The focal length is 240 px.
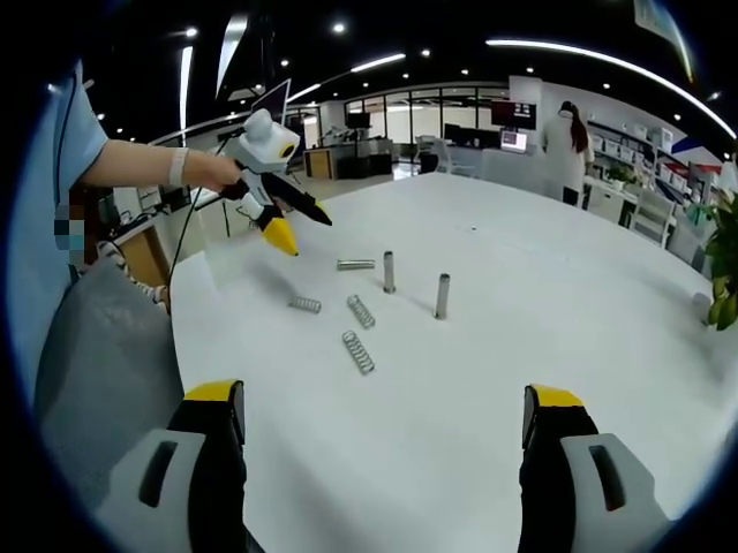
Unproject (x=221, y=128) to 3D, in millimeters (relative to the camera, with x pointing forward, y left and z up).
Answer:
(4162, 3838, 3759)

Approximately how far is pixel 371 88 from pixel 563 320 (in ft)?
21.659

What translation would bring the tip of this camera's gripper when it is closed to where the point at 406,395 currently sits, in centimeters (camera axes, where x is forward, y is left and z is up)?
(7.8, -2.1, -4.1)

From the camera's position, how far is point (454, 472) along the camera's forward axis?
0.138 m

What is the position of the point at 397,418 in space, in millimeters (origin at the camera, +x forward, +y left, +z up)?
(184, -15, -116)

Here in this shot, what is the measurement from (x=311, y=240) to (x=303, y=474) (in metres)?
0.433

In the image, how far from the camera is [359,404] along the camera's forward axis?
0.197 m

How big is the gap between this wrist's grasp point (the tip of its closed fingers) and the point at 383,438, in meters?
0.079

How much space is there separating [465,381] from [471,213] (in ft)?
1.636

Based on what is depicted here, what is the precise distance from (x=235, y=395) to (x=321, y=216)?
0.319m

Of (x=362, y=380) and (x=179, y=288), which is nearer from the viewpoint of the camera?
(x=362, y=380)

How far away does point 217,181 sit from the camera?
257 millimetres

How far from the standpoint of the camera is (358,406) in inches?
7.75

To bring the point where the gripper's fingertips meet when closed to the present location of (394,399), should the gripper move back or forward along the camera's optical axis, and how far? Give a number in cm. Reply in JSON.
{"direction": "forward", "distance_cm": 7.6}

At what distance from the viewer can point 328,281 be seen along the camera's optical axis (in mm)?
363

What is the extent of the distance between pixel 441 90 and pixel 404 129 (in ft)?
4.569

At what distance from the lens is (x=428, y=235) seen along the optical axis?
480mm

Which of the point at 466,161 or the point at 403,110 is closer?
the point at 466,161

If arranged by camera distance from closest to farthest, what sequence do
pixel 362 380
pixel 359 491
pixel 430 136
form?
pixel 359 491 → pixel 362 380 → pixel 430 136

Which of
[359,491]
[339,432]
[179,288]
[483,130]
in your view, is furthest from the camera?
[483,130]

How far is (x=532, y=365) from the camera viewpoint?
212 millimetres

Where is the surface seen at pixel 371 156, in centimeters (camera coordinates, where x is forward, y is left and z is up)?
(451.8, 14.6, 257.1)

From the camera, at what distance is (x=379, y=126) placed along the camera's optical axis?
5197mm

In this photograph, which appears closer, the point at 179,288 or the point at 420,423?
the point at 420,423

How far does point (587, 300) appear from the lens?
0.284 m

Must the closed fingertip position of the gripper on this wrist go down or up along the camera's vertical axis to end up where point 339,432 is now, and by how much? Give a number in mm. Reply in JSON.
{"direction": "down", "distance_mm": 64}

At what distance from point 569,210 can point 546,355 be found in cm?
77.1
